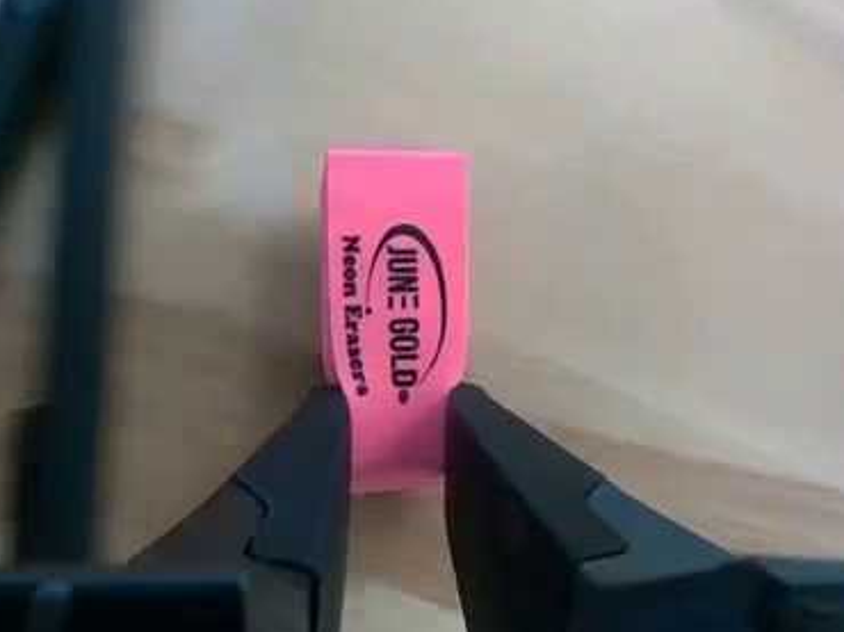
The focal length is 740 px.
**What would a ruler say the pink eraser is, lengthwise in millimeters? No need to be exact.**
46 mm.

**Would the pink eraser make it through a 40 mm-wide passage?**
Yes.

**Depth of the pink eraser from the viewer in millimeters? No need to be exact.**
99 mm.

